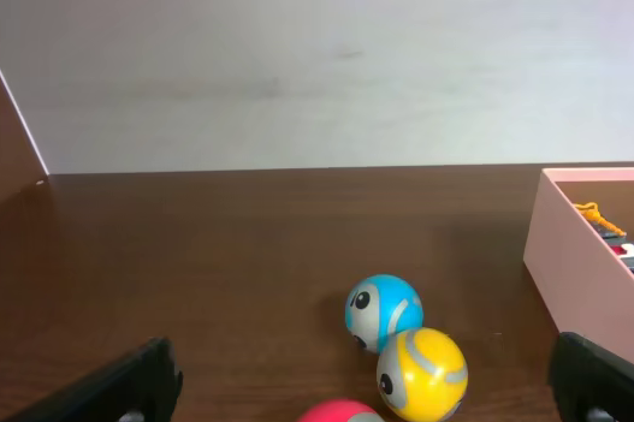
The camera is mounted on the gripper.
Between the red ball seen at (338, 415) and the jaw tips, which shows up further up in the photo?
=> the jaw tips
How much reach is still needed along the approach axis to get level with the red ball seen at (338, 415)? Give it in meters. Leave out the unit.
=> 0.066
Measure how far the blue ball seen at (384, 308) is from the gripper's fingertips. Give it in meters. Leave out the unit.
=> 0.184
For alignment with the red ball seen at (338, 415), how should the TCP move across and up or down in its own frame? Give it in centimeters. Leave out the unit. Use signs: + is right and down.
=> (-1.5, 11.1)
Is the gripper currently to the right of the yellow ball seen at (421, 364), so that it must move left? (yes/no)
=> no
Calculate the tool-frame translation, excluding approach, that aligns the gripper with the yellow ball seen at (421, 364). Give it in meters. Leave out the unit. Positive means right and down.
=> (0.032, 0.109)
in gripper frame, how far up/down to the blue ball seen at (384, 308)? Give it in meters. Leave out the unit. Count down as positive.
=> 0.107
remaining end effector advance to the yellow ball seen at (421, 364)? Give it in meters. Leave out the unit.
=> 0.099
